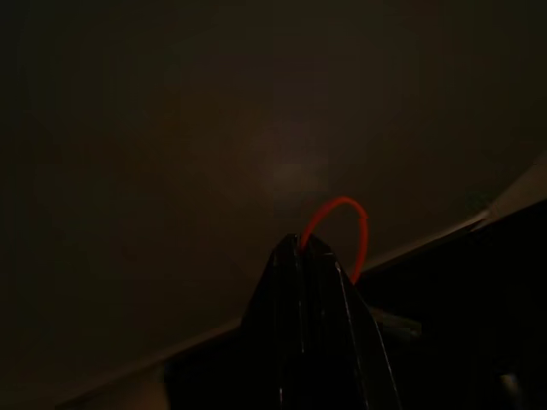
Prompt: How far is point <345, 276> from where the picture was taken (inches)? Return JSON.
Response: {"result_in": 3.4}

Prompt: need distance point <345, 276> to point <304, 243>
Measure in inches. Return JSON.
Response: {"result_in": 0.8}

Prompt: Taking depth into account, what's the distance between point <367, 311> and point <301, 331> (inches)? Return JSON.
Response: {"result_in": 0.7}

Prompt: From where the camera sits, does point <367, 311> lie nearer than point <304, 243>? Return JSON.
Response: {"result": true}

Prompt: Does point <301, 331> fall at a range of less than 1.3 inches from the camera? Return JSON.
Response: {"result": false}

